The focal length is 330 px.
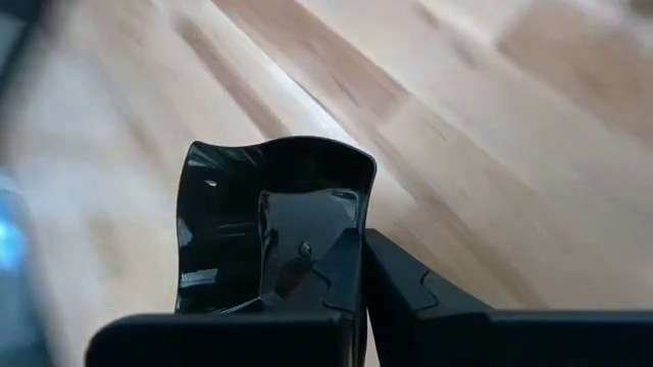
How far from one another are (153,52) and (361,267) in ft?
1.10

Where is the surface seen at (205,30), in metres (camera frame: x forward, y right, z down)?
(0.289, -0.112, -0.136)

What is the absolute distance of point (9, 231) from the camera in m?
0.42

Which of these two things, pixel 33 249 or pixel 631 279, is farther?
pixel 33 249

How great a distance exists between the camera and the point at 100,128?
1.140 feet

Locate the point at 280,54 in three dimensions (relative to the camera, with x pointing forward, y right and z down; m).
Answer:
(0.247, -0.039, -0.097)

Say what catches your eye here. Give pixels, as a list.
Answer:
- small glossy black square plate (267, 220)

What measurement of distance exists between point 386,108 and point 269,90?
0.09 m

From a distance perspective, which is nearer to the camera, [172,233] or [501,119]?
[501,119]

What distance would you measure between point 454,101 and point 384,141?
45mm

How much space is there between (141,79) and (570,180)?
1.184ft

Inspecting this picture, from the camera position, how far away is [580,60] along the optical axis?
161 mm

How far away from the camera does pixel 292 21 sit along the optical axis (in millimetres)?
246

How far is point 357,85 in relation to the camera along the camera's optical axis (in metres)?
0.21

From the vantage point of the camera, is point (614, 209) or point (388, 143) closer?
point (614, 209)

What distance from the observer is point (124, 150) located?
1.060 feet

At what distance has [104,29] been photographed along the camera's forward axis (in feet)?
1.21

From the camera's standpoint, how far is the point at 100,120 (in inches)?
13.75
